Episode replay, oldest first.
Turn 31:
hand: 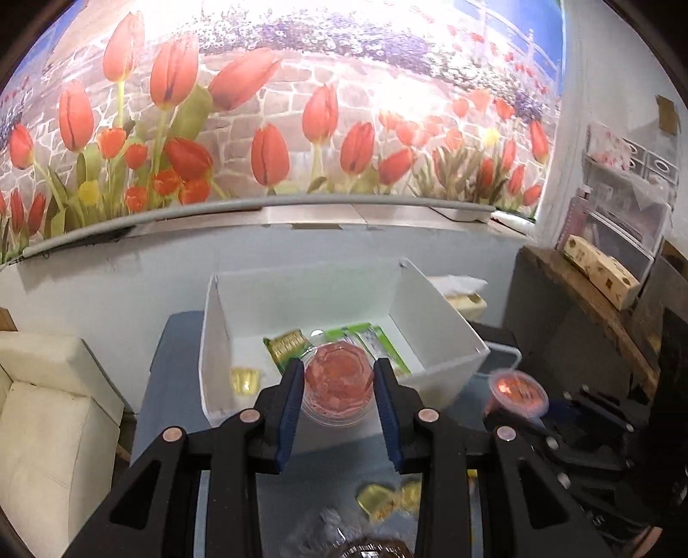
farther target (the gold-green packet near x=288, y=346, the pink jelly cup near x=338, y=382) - The gold-green packet
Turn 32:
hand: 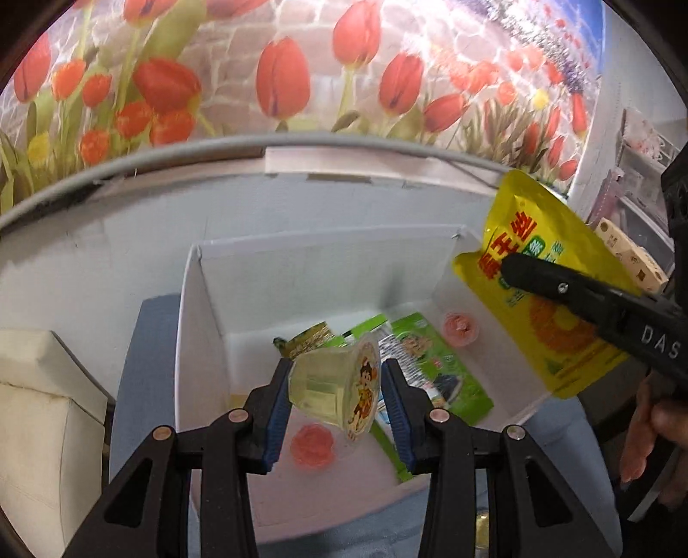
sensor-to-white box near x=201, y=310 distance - 19.0 cm
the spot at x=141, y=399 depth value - 19.4 cm
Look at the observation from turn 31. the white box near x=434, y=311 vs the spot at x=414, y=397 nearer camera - The spot at x=414, y=397
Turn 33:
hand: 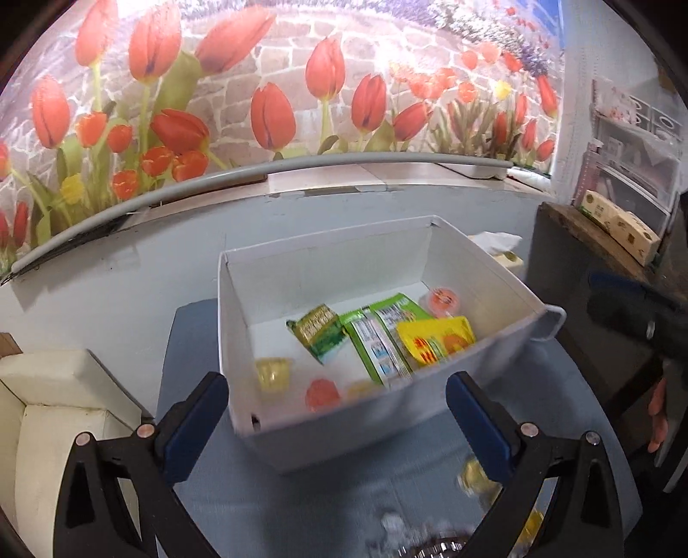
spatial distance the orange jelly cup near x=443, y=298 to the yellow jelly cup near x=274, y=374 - 23.5 cm
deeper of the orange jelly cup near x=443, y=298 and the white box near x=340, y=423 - The orange jelly cup
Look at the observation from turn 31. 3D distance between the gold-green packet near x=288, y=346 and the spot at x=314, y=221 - 23.6 cm
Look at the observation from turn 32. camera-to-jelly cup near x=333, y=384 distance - 9.8 cm
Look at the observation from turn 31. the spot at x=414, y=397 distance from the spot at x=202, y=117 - 42.4 cm
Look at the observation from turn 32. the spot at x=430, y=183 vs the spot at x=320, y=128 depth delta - 9.6 cm
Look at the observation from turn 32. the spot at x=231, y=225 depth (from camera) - 33.1 cm
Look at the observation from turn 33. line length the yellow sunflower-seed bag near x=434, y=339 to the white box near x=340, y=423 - 14.9 cm
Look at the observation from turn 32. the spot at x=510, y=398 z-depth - 23.1 cm
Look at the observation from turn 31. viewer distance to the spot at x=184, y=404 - 28.0 cm
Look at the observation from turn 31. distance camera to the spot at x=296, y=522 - 19.0 cm
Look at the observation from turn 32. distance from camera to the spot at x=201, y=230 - 32.2 cm
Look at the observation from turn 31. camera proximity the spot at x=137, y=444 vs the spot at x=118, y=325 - The spot at x=137, y=444
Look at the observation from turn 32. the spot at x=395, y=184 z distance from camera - 35.1 cm
